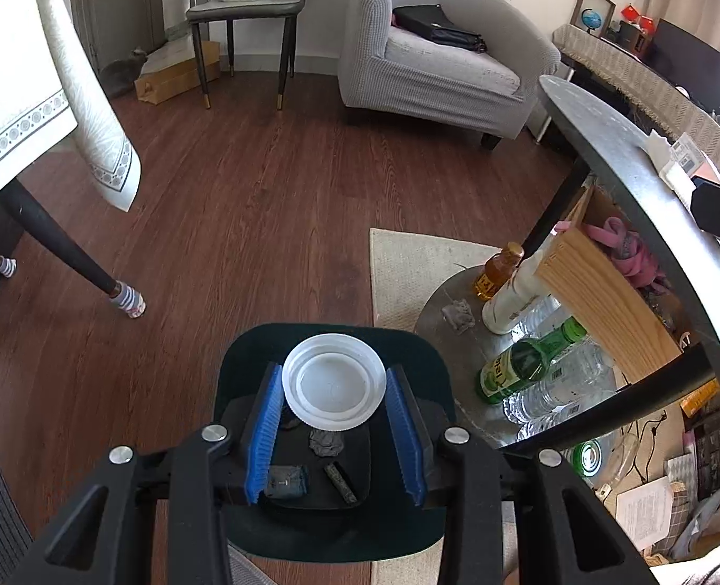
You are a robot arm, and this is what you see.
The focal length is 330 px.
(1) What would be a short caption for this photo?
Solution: Gripper holding a white lid over a bin
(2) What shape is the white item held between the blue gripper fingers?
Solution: It is round, like a shallow dish or lid.
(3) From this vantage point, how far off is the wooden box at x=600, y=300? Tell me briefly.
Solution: Seen from the camera, the wooden box at x=600, y=300 lies at a depth of 26.0 cm.
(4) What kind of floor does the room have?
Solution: The floor is dark reddish-brown with a wood-plank look.
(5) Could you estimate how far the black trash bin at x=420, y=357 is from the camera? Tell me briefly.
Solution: The z-distance from the camera to the black trash bin at x=420, y=357 is 33.6 cm.
